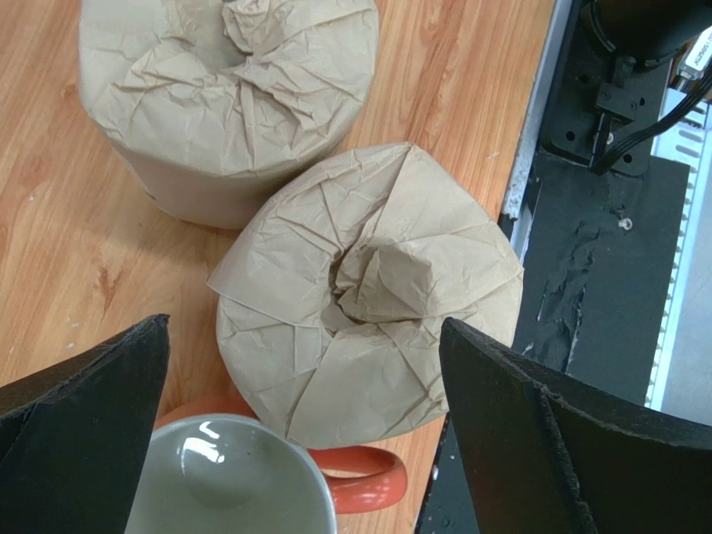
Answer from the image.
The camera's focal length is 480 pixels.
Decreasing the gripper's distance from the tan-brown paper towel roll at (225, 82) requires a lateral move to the left.
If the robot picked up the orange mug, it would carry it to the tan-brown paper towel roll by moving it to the left in the frame.
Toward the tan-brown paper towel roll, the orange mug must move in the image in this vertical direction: up.
